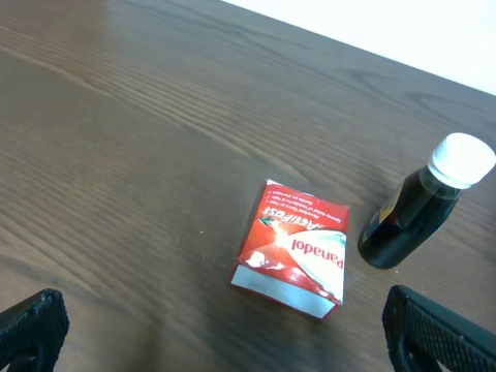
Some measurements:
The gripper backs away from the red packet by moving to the left.
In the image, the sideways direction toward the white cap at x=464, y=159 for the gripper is right.
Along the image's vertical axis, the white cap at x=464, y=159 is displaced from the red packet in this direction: up.
